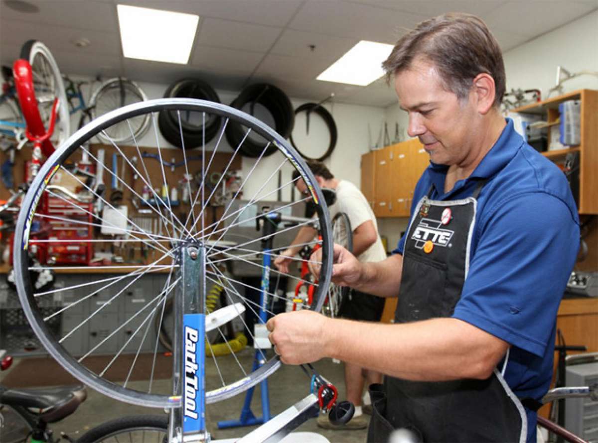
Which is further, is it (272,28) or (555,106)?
(272,28)

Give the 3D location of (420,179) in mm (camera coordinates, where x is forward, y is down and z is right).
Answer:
(1208, -114, 332)

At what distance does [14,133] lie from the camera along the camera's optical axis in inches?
159

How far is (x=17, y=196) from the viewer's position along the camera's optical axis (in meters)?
3.01

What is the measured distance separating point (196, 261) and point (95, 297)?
3799mm

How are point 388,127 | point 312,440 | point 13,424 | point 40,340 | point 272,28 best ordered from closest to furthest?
point 40,340 < point 312,440 < point 13,424 < point 272,28 < point 388,127

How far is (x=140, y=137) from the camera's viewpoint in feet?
15.7

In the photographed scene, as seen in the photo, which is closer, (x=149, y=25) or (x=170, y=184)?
(x=149, y=25)

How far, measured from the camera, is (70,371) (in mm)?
809

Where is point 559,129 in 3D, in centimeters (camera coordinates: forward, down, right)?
(288, -60, 170)

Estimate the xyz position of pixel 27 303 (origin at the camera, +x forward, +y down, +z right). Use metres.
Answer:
(0.80, 0.15, -0.49)

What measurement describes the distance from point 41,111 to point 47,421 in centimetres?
246

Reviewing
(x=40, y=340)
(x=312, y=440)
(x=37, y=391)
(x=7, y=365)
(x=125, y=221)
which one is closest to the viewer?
(x=40, y=340)

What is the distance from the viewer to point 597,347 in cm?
264

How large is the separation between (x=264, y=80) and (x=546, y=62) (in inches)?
108

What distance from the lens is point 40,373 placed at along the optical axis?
3.56 m

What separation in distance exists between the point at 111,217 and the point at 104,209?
4.7 inches

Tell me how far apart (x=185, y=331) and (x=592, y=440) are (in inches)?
92.4

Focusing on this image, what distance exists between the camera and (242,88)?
5180mm

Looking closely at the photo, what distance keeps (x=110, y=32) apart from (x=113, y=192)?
1688mm

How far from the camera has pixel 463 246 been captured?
0.86 m

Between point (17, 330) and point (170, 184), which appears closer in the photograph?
point (17, 330)

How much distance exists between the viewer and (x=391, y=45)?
3867 mm
